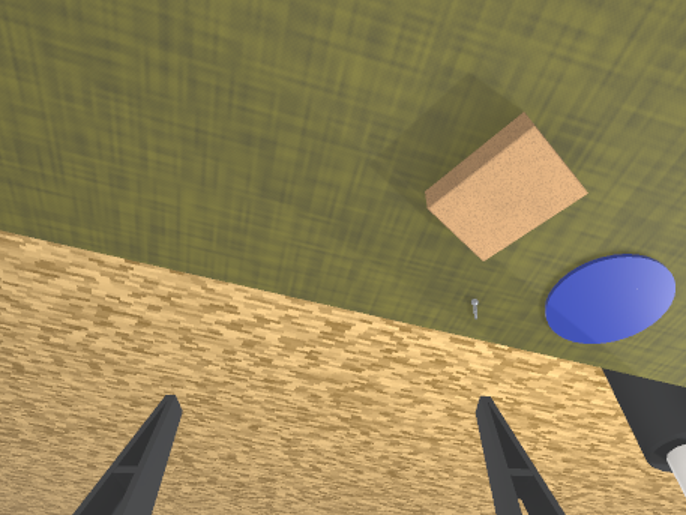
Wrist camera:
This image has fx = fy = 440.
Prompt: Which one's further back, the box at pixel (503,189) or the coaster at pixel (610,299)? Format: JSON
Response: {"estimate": "coaster"}

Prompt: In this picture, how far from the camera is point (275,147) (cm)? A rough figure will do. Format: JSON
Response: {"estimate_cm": 30}

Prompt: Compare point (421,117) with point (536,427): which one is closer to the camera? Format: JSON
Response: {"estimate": "point (421,117)"}

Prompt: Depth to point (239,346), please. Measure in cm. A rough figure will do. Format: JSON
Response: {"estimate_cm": 154}

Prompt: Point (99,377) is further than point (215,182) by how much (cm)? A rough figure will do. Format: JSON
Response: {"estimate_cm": 139}

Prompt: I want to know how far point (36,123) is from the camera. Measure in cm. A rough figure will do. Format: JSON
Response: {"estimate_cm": 31}

